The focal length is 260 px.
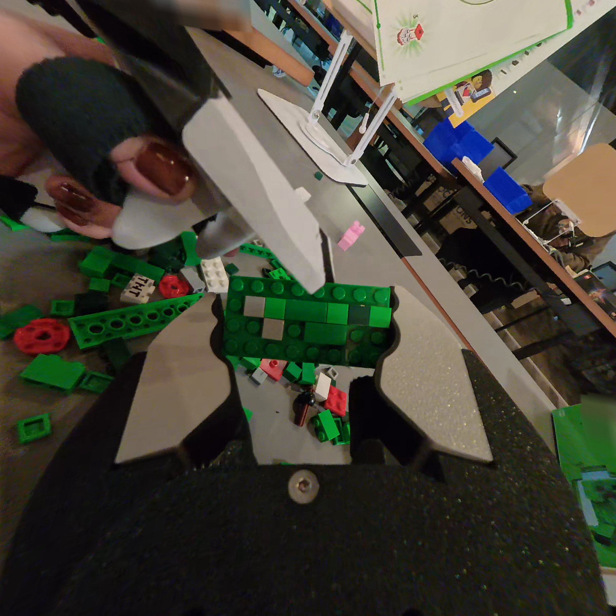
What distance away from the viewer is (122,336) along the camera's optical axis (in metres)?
0.123

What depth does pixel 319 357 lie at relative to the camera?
0.327 feet

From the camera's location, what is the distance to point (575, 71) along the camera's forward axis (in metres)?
2.598

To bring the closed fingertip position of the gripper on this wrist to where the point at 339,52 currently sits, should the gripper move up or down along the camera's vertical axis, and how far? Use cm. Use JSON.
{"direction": "up", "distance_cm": 43.3}

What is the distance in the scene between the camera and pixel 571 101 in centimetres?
264.5

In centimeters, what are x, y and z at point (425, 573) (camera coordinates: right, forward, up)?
(1.8, 4.0, -4.1)

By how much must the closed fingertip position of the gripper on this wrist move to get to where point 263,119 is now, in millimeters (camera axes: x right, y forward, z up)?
(-67, 256, 282)

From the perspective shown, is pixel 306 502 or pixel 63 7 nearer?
pixel 306 502

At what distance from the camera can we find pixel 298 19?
1.978 m

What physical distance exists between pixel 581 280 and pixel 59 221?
6.674 ft

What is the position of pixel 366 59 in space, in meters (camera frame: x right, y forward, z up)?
(0.557, 2.459, 2.361)

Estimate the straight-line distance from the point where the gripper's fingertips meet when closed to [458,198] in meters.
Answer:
1.649

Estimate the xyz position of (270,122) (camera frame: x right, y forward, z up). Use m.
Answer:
(-0.060, 0.414, 0.298)

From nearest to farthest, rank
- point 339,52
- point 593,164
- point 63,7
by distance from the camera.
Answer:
point 63,7 < point 339,52 < point 593,164

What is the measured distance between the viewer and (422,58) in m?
0.312

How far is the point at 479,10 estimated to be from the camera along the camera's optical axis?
0.294m

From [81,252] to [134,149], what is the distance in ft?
0.333

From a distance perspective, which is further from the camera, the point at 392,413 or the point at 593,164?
the point at 593,164

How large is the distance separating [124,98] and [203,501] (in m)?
0.097

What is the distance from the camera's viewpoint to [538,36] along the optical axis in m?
0.288

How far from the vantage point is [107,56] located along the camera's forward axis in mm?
91

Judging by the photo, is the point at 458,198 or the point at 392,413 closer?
the point at 392,413

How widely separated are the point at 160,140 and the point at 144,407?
74 millimetres

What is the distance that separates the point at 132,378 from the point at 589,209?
1713 mm

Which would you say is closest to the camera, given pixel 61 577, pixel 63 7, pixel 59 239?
pixel 61 577

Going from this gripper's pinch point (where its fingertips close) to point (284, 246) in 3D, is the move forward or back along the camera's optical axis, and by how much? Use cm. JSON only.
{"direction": "back", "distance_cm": 6.8}

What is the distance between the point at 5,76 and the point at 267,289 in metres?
0.092
